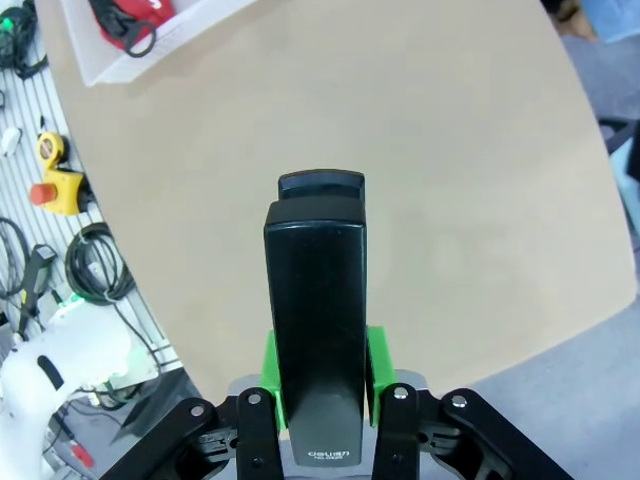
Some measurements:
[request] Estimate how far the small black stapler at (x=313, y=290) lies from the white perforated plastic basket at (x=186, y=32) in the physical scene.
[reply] Approximately 375 millimetres.
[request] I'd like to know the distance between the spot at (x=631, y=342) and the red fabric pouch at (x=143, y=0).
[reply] roughly 1952 millimetres
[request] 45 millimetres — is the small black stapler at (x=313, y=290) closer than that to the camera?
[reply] no
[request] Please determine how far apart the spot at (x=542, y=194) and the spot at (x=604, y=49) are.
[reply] I get 1264 millimetres.
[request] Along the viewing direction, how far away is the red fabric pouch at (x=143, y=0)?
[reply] About 321 millimetres from the camera.
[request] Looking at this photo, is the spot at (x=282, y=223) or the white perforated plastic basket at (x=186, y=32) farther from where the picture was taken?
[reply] My answer is the white perforated plastic basket at (x=186, y=32).
